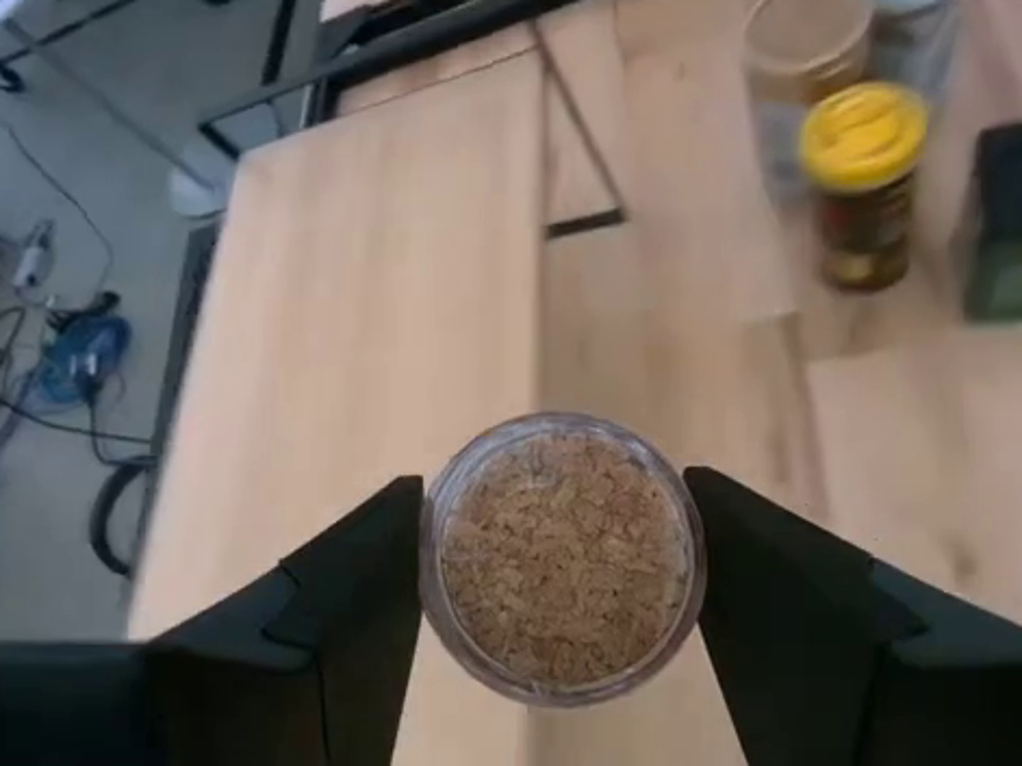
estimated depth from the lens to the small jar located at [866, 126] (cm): 30
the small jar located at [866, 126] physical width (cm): 5
